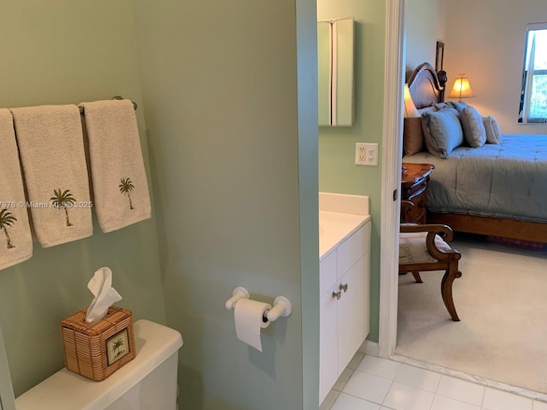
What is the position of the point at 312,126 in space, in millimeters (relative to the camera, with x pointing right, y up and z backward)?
(115, 231, -1292)

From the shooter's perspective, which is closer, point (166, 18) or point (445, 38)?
point (166, 18)

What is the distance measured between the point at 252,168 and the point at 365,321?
131 cm

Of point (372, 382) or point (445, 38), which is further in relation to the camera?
point (445, 38)

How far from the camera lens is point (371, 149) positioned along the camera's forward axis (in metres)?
2.13

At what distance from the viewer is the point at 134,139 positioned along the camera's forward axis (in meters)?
1.32

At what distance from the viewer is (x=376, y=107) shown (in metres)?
2.07

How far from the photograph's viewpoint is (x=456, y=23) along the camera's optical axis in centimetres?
627

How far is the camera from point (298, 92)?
1.20m

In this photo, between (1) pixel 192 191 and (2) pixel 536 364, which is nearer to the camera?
(1) pixel 192 191

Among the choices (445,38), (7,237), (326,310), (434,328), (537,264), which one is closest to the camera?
(7,237)

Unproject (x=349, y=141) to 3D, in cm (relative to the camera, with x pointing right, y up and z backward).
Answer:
(38, 32, -219)

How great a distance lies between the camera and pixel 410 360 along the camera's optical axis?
233cm

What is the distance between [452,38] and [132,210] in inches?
249

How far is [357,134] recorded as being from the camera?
7.07ft

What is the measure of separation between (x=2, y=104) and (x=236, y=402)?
120 cm

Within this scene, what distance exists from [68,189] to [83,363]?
48 centimetres

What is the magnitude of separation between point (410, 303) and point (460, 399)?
37.8 inches

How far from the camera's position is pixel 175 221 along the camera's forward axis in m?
1.51

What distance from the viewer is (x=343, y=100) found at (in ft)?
6.94

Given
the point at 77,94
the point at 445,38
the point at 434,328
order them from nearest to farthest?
the point at 77,94 → the point at 434,328 → the point at 445,38

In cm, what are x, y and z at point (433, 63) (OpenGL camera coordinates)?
(212, 187, -583)

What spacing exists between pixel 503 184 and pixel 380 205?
1.97m
